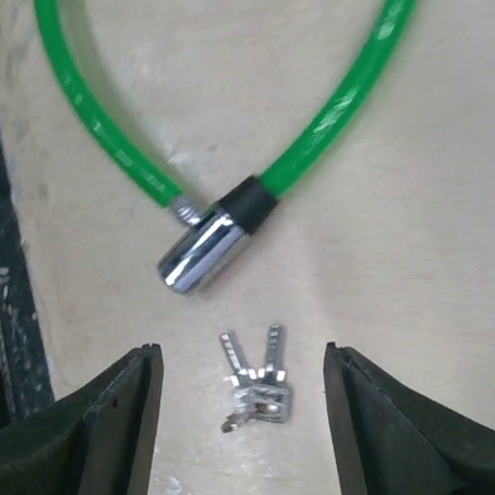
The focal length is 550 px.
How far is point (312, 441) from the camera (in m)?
0.234
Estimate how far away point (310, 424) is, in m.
0.235
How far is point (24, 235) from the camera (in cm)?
27.9
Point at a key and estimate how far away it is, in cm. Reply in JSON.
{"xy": [269, 388], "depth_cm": 24.0}
